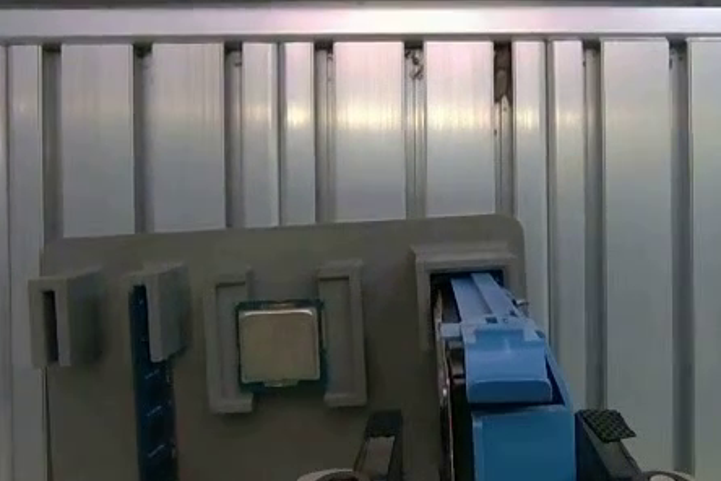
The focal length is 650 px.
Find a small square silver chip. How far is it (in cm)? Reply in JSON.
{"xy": [281, 342], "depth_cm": 26.3}
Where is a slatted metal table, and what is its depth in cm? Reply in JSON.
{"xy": [713, 280], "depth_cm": 29.2}
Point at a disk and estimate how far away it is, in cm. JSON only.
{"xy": [505, 416], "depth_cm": 12.7}
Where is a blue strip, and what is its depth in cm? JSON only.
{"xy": [155, 403], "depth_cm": 25.9}
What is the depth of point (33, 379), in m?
0.280
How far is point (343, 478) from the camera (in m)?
0.113
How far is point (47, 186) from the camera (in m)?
0.282
